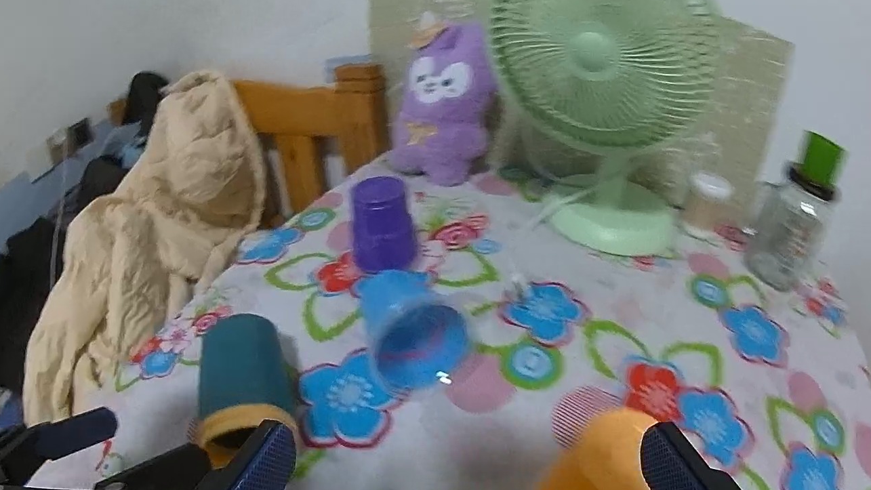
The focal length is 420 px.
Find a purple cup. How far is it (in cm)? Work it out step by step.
Pixel: (386, 241)
Opposite edges: (352, 228), (412, 220)
Apparent size = √((412 − 352)² + (228 − 220)²) = 61 px
Actual size ≈ 5.5 cm
Distance = focal length × actual size / apparent size = 420 × 5.5 / 61 = 37.9 cm
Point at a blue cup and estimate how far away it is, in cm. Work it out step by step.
Pixel: (419, 339)
Opposite edges: (368, 340), (460, 312)
Apparent size = √((460 − 368)² + (340 − 312)²) = 96 px
Actual size ≈ 6.7 cm
Distance = focal length × actual size / apparent size = 420 × 6.7 / 96 = 29.3 cm
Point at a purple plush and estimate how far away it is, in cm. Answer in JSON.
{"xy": [442, 134], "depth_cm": 49.8}
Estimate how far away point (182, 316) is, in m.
0.341
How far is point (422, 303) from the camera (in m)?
0.264
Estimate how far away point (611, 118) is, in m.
0.322
